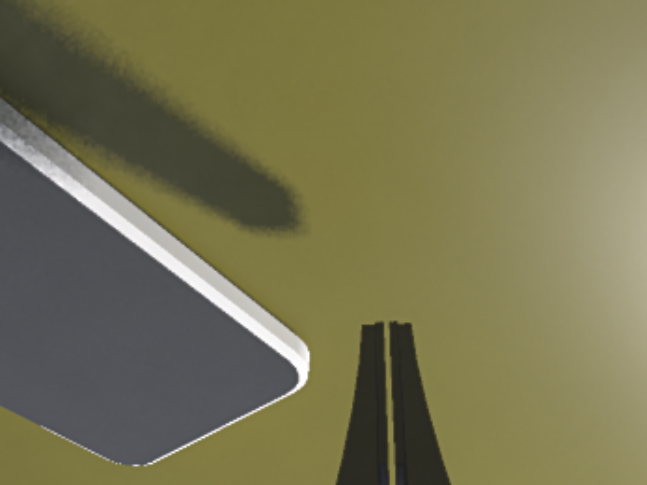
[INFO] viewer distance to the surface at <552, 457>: 16 centimeters
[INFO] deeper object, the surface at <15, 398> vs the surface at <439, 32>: the surface at <15, 398>
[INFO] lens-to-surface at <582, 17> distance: 9 centimeters
